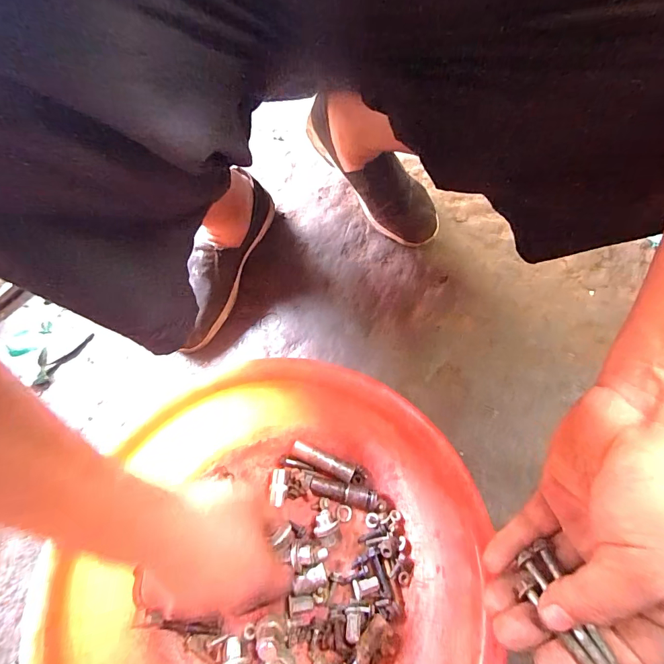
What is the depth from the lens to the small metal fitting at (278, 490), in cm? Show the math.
Edge pixels: (279, 468), (278, 507)
Physical size across the view ≈ 4.5 cm
Apparent size = √((279 - 278)² + (507 - 468)²) = 39 px
Focal length ≈ 390 px
Depth = focal length × physical size / apparent size = 390 × 4.5 / 39 = 45.0 cm
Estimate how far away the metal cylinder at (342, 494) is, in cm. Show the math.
Edge pixels: (308, 483), (386, 506)
Physical size across the view ≈ 9.1 cm
Apparent size = √((386 - 308)² + (506 - 483)²) = 81 px
Depth = focal length × physical size / apparent size = 390 × 9.1 / 81 = 43.8 cm
